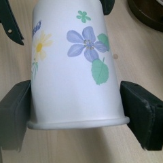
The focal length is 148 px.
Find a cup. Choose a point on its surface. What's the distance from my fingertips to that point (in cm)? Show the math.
Where the fingertips would meet: at (74, 89), depth ≈ 11.2 cm
Cup: at (72, 68), depth ≈ 6.5 cm
Forward = object depth - fingertip depth = 6.5 - 11.2 = -4.7 cm
Right of the fingertips ≈ -0.5 cm
Down from the fingertips ≈ -1.2 cm
Distance = √(forward² + right² + down²) = √((-4.7)² + (-0.5)² + (-1.2)²) = 4.9 cm
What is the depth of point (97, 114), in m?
0.061
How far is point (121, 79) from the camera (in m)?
0.156
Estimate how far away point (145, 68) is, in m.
0.158
